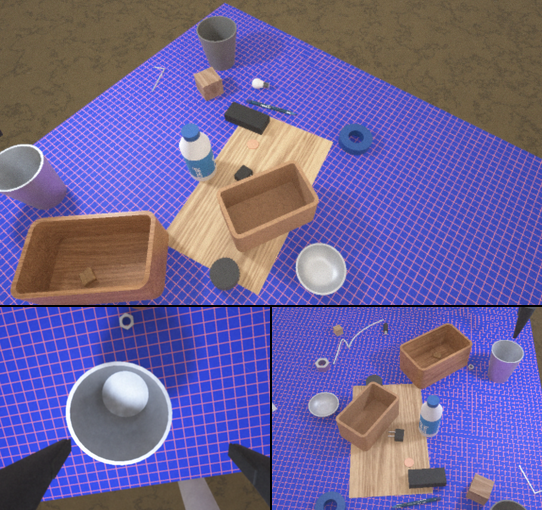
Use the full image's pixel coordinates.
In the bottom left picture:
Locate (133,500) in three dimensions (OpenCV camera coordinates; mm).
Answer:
(-9, 472, 1326)

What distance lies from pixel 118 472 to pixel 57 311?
21.9cm

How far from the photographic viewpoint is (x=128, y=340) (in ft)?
1.017

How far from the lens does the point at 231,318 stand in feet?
0.992

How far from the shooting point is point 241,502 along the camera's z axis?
1.316m

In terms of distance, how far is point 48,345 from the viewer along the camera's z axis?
1.026 ft

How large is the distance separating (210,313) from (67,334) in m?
0.171

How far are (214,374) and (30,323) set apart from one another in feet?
0.761

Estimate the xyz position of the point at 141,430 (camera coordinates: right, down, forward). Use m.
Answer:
(0.006, 0.023, 0.278)

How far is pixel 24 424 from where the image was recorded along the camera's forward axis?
1.103 feet

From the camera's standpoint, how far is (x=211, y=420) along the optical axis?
0.331m

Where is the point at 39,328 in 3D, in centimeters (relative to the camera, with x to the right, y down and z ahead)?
(-11.6, -9.7, 30.8)

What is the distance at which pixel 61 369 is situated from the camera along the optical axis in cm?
31.9

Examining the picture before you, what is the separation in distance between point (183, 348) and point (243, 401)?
0.327 ft

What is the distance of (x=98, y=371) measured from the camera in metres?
0.228

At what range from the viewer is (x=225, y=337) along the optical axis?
0.308 metres

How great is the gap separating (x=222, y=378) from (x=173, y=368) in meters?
0.061
